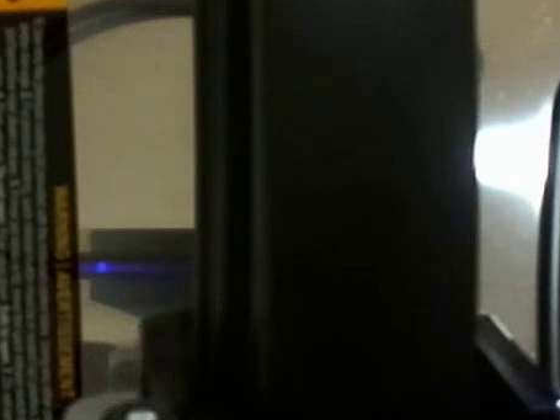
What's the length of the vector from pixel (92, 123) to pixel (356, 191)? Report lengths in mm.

Roughly 83 mm.

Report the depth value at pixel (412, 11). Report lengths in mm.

About 146 mm.

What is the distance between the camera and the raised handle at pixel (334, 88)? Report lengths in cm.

Close to 14.3 cm.

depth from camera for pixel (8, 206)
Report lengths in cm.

About 19.7 cm.

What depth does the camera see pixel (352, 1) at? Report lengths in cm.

Its depth is about 14.4 cm.

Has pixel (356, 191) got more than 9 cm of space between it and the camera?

yes

